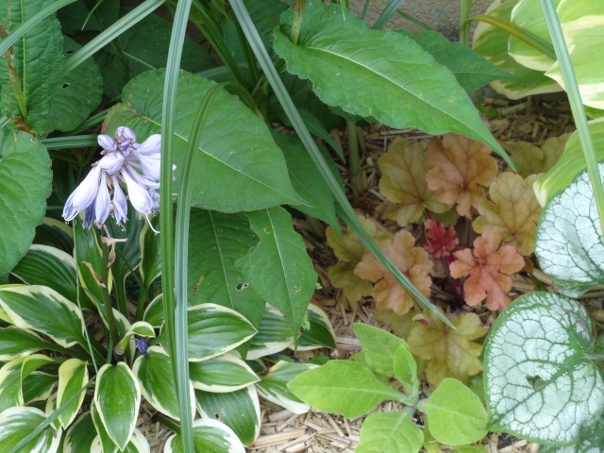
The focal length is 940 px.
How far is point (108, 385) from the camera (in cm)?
69.6
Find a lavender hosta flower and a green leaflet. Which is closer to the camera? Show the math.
Lavender hosta flower: at (116, 174), depth ≈ 58.0 cm
Green leaflet: at (215, 147), depth ≈ 65.6 cm
Comparison: 58.0 < 65.6
Closer: lavender hosta flower
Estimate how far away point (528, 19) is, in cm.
71.9
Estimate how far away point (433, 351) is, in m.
0.74
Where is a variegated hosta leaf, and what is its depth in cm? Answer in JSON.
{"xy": [117, 401], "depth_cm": 68.4}
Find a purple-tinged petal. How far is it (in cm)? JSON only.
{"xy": [82, 194], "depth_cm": 57.2}
